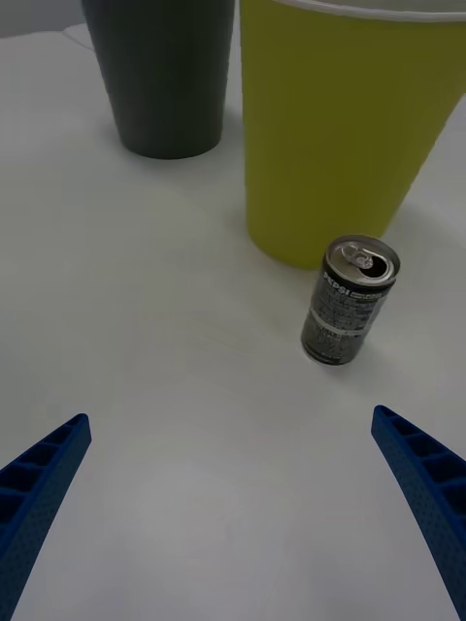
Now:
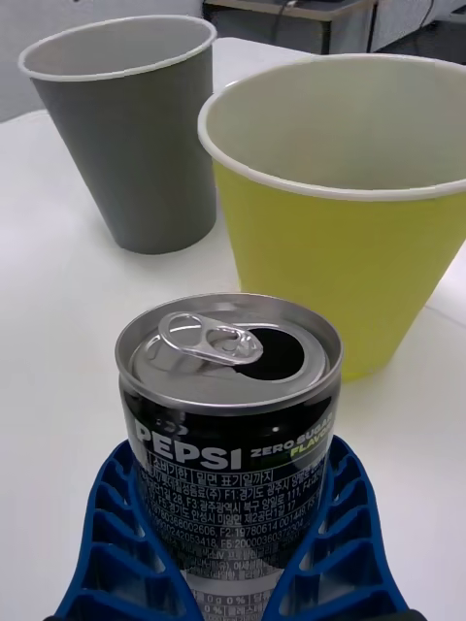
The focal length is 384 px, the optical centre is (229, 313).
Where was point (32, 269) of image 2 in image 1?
[37, 156]
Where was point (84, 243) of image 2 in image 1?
[91, 142]
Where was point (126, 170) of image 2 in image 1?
[147, 55]
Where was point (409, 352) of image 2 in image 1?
hidden
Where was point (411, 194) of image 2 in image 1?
[416, 15]
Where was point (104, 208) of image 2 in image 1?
[117, 101]
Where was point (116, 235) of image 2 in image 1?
[123, 134]
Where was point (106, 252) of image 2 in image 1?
[111, 151]
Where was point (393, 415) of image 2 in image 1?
hidden
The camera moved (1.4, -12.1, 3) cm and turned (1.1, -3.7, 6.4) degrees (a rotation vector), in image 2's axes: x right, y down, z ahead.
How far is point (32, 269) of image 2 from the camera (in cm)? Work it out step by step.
Match in image 1: (37, 156)
Lens distortion: small
Corrected for the turn = (37, 156) rotated by (-1.1, 3.7, -6.4) degrees = (53, 189)
Shift in y = 189 - 269 = -80 px
Pixels from centre = 189 - 313 = -124 px
Depth = (focal length × move down - pixels from centre × move ahead) / shift = (384 × (-12.1) - (-124) × 3) / (-80) = (-4646.4 - (-372)) / (-80) = -4274.4 / (-80) = 53.4 cm
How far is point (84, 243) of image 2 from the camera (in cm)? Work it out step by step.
Match in image 1: (91, 142)
Lens distortion: small
Corrected for the turn = (91, 142) rotated by (-1.1, 3.7, -6.4) degrees = (102, 169)
Shift in y = 169 - 243 = -74 px
Pixels from centre = 169 - 313 = -144 px
Depth = (focal length × move down - pixels from centre × move ahead) / shift = (384 × (-12.1) - (-144) × 3) / (-74) = (-4646.4 - (-432)) / (-74) = -4214.4 / (-74) = 57.0 cm
